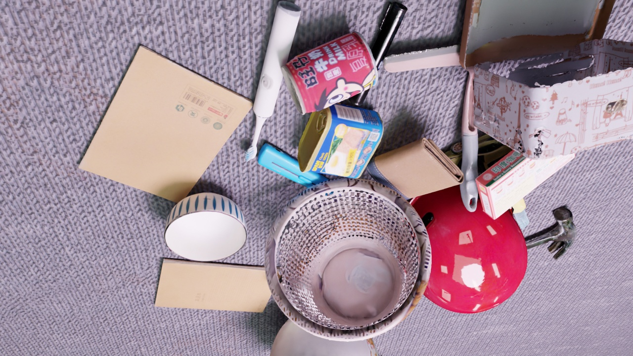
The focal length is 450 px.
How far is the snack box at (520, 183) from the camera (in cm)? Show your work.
Edge pixels: (490, 217), (573, 153)
Actual span ≈ 14.7 cm
Span in the image = √((573 − 490)² + (217 − 153)²) = 105 px
Distance = focal length × actual span ÷ span in the image = 450 × 14.7 ÷ 105 = 63.0 cm
